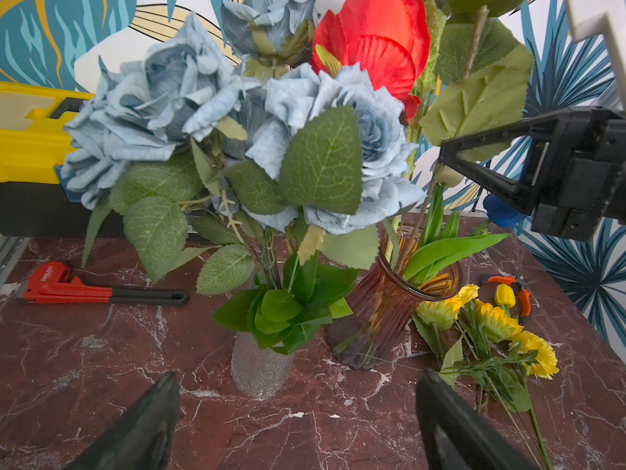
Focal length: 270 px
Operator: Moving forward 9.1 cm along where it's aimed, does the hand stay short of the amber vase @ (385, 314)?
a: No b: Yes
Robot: b
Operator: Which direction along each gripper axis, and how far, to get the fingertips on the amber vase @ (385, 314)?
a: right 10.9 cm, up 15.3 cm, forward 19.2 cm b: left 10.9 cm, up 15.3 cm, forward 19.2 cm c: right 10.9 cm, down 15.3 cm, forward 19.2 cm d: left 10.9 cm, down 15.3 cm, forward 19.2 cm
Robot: c
